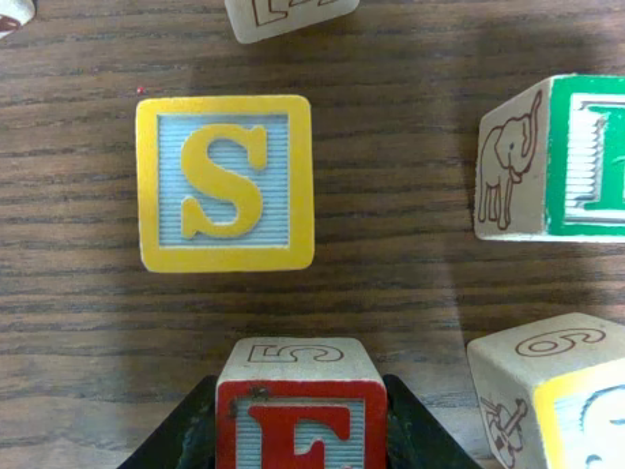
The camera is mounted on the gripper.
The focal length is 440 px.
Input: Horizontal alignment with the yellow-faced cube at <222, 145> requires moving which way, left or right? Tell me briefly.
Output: Relative to the end effector, the yellow-faced cube at <222, 145> falls on the left.
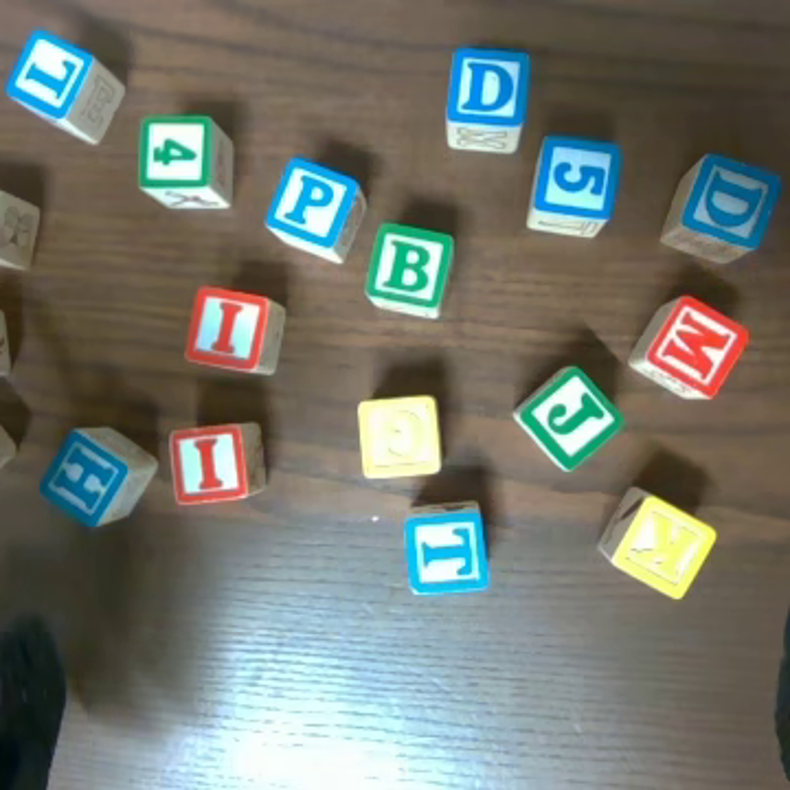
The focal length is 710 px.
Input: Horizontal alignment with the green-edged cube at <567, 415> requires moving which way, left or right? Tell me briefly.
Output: Relative to the end effector, the green-edged cube at <567, 415> falls on the right.
